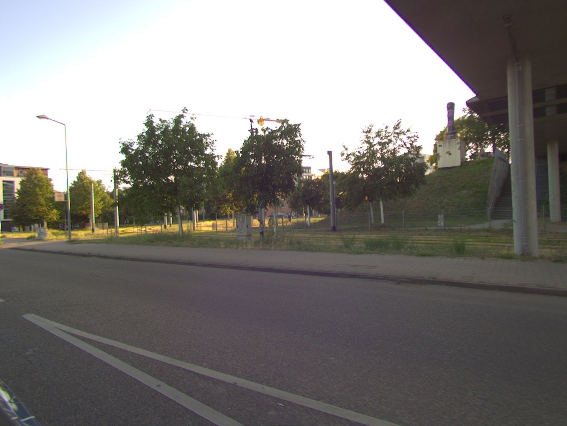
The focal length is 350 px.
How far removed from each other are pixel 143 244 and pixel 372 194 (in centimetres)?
1919

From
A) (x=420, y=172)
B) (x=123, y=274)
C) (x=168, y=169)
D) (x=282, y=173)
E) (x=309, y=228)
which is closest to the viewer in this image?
(x=123, y=274)

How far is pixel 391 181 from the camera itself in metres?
26.6

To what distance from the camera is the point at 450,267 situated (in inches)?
376

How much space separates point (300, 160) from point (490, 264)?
1049cm

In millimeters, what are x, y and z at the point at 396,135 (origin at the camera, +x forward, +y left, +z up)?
(27200, -8656, 5779)

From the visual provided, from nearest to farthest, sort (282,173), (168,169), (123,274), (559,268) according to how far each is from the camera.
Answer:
(559,268) < (123,274) < (282,173) < (168,169)

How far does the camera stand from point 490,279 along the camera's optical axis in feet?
25.8

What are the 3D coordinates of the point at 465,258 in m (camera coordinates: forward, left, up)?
(10.78, -5.52, -1.33)

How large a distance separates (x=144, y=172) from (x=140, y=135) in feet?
7.63

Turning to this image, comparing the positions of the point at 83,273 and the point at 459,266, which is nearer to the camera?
the point at 459,266

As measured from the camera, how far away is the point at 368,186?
30534 millimetres

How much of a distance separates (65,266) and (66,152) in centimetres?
1528

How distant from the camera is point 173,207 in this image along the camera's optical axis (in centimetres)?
2070

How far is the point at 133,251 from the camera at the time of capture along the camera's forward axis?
1718 cm

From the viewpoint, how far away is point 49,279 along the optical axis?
995 centimetres

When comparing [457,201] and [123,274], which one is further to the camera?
[457,201]

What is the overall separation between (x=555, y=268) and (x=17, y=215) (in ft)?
228

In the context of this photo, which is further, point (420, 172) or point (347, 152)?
point (347, 152)

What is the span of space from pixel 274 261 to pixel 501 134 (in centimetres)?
4323

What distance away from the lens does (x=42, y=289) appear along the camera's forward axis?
27.0 feet

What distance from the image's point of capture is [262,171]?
16.0 m

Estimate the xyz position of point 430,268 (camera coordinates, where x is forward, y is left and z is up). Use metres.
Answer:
(9.34, -3.85, -1.42)
